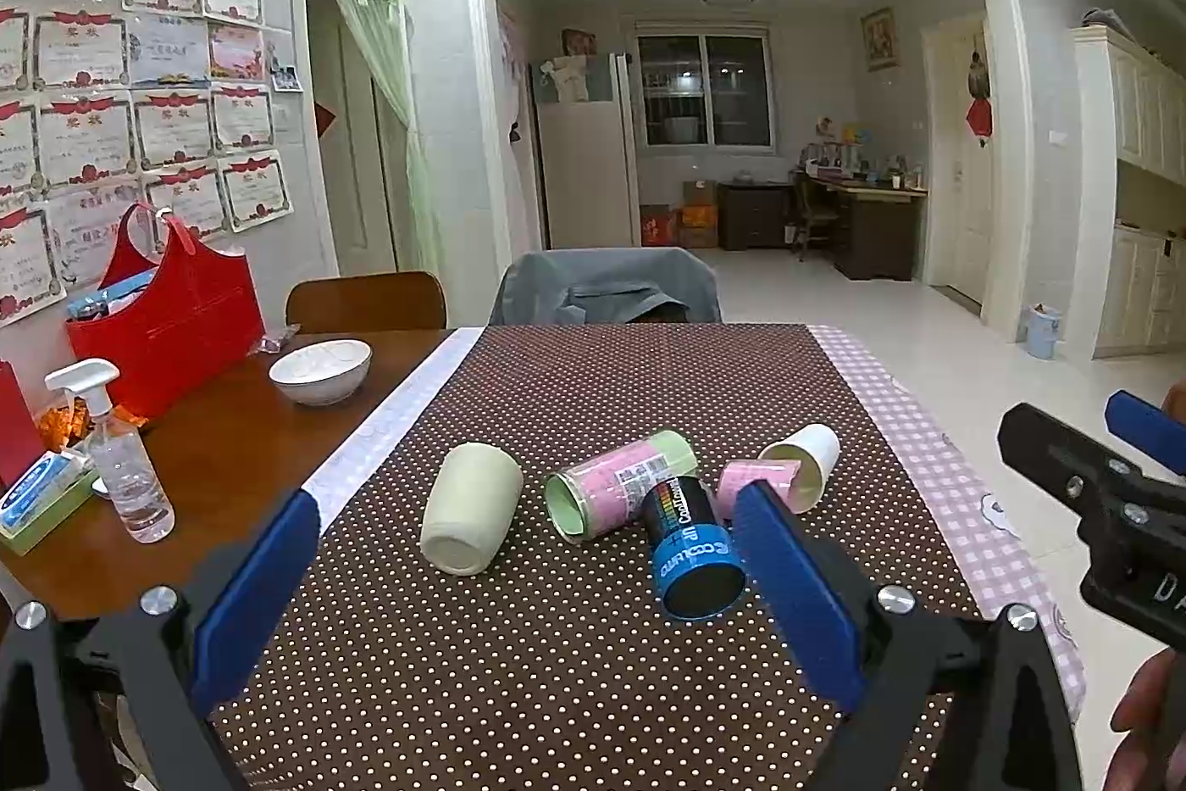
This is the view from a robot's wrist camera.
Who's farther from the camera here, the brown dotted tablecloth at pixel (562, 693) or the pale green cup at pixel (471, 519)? The pale green cup
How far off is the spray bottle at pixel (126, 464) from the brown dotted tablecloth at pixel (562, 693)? 0.486 metres
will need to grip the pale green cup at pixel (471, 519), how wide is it 0.072 metres
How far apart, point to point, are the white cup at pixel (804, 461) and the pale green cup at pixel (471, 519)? 0.295 metres
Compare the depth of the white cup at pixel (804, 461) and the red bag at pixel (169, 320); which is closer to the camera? The white cup
